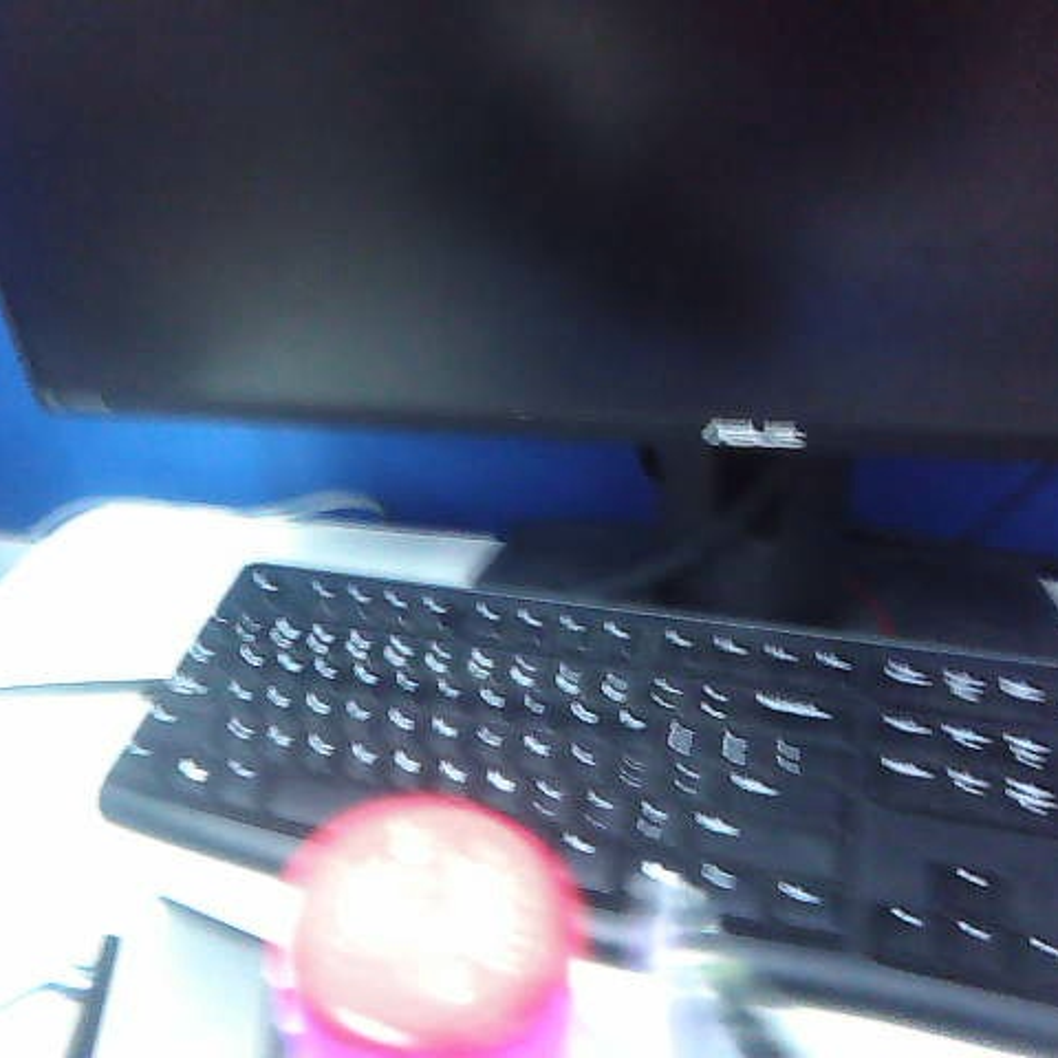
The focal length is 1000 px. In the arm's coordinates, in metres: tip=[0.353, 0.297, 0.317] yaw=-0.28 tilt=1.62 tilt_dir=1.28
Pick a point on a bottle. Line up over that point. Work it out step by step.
Bottle: pixel (435, 942)
Where the gripper would land: (330, 1011)
Offset right in the image ≈ 0.011 m
Offset up in the image ≈ 0.006 m
Image right, in the arm's axes = (cos(yaw), sin(yaw)) = (cos(-0.28), sin(-0.28)) = (0.961, -0.276)
Image up, in the arm's axes = (-sin(yaw), cos(yaw)) = (0.276, 0.961)
Move = offset right × image right + offset up × image up = 0.011 × (0.961, -0.276) + 0.006 × (0.276, 0.961) = (0.012, 0.003) m
Goal = tip + move = (0.353, 0.297) + (0.012, 0.003) = (0.365, 0.300) m
Length of the move = √(0.012² + 0.003²) = 0.012 m
Lined up before moving (within 0.02 m)? 0.012 < 0.02, so yes
